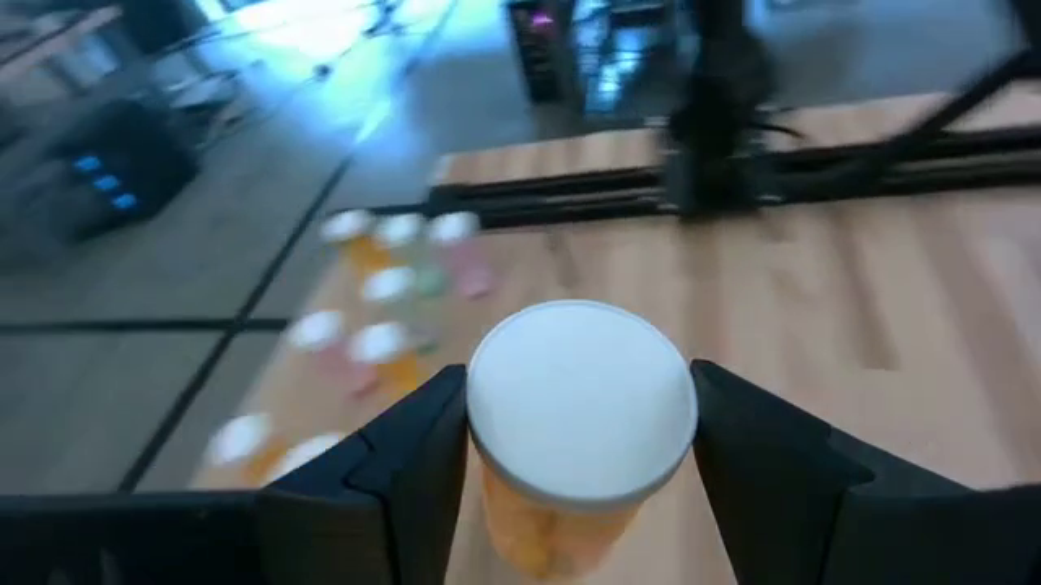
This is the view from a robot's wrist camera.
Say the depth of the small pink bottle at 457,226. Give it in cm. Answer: around 35.1 centimeters
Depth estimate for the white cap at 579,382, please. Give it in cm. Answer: around 10.0 centimeters
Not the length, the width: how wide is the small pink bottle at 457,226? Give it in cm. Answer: around 2.8 centimeters
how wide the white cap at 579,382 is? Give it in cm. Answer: around 4.2 centimeters
